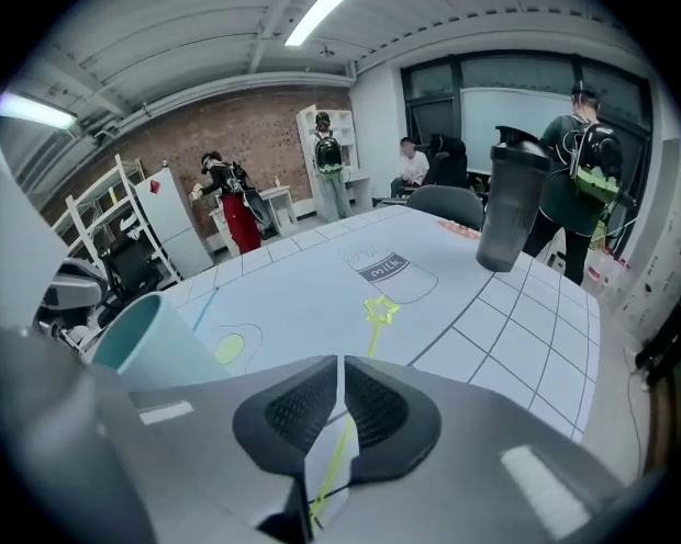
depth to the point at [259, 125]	204 cm
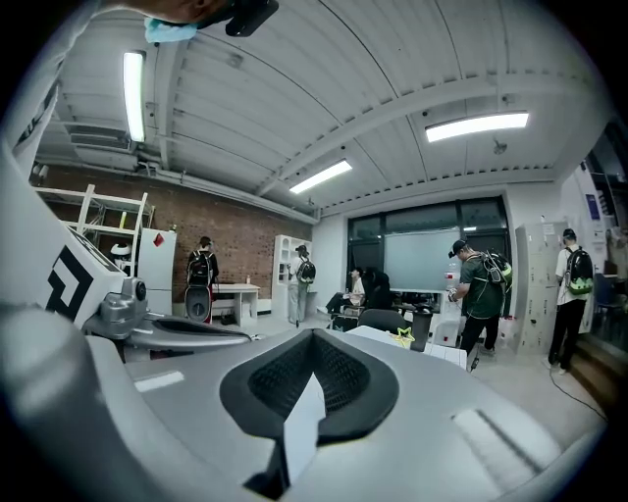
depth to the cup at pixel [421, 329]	52 cm
